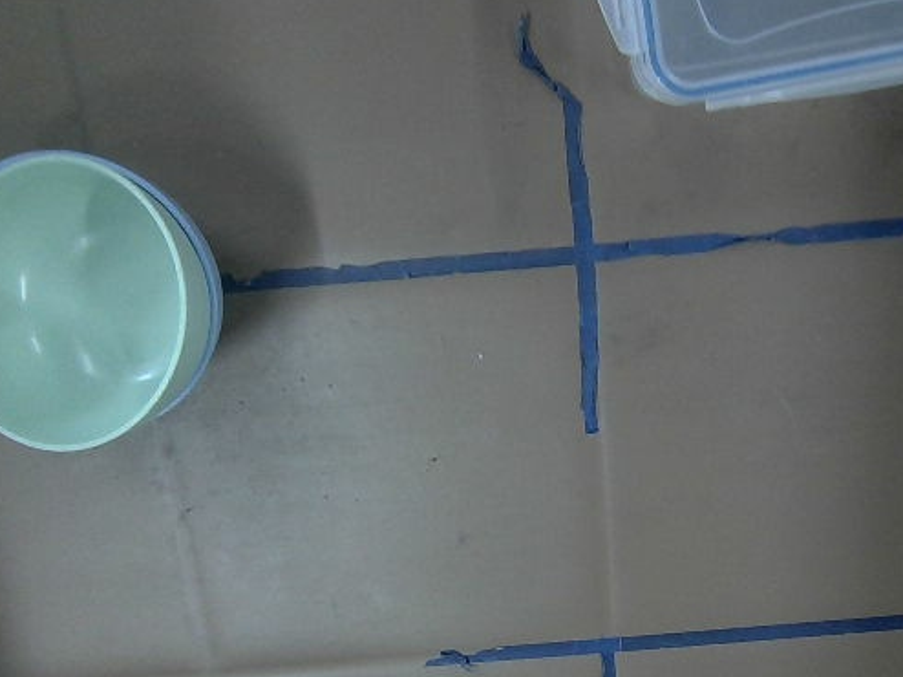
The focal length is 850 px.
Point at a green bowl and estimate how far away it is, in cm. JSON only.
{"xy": [90, 295], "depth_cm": 44.7}
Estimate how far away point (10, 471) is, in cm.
48.9
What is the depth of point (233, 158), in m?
0.442
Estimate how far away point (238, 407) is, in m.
0.479
